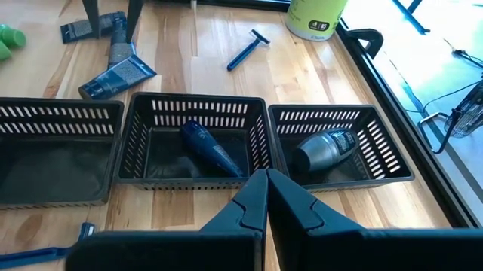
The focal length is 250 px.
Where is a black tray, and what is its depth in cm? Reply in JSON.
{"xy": [59, 132], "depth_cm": 27.6}
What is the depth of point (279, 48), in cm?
46.0
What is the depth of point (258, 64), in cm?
42.3
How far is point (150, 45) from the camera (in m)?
0.404
